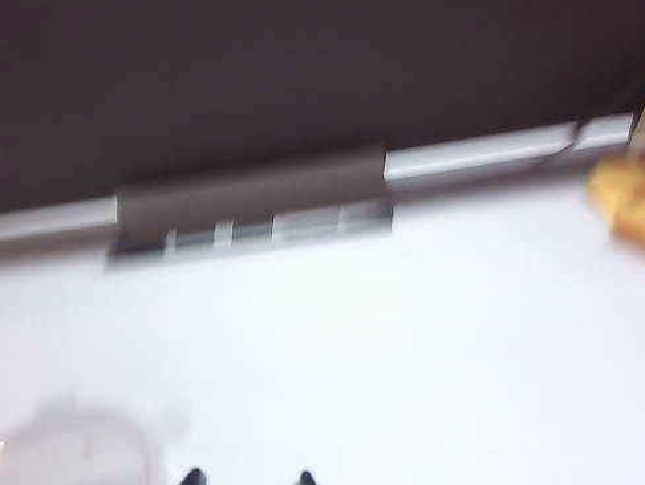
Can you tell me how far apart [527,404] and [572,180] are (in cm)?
32.9

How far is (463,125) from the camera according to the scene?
2.464ft

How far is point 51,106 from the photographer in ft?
2.39

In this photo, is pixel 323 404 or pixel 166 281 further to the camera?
pixel 166 281

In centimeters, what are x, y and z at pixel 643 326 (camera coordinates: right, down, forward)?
(25.8, 6.7, 49.7)

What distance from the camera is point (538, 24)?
668 millimetres

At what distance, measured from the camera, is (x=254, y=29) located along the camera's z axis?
66.3 centimetres

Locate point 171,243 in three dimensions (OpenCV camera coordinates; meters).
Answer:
(-0.196, 0.002, 0.780)

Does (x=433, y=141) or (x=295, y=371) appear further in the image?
(x=433, y=141)

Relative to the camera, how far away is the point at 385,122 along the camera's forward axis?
2.450 feet

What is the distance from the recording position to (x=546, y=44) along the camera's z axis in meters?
0.68

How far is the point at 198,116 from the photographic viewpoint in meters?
0.73

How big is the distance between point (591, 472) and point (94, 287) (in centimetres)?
57.2

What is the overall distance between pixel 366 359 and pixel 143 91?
419 mm

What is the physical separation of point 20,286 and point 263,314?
37.0cm

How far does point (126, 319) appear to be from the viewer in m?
0.67

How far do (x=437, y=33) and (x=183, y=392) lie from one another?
1.521 feet

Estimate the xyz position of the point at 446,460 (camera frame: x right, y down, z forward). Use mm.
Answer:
(88, 155, 434)

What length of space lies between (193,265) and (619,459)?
48.9 cm

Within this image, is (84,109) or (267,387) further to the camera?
(84,109)

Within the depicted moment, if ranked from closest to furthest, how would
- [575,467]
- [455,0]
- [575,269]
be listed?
[575,467] < [575,269] < [455,0]

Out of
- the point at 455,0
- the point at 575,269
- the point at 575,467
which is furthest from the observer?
the point at 455,0

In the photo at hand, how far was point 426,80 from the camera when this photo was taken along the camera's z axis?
71.0cm
